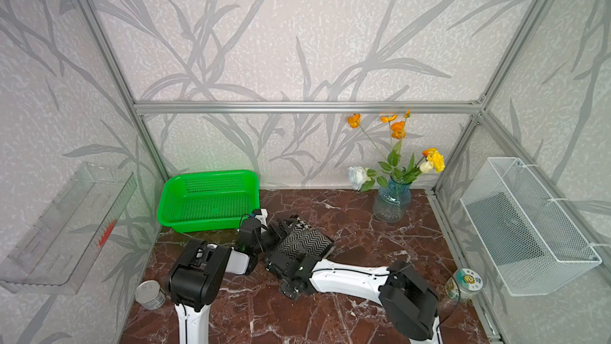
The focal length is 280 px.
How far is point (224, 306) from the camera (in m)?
0.899
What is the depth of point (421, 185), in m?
1.275
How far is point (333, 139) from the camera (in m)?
1.097
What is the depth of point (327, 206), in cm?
117.5
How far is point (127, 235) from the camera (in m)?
0.966
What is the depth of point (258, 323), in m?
0.868
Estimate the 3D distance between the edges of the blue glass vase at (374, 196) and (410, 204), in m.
0.131
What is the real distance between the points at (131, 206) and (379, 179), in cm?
87.2
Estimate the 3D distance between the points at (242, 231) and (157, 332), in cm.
41.1
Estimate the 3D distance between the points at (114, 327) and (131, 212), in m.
0.377
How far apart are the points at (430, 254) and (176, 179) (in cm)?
103.8
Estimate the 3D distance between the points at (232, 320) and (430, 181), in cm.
101.2
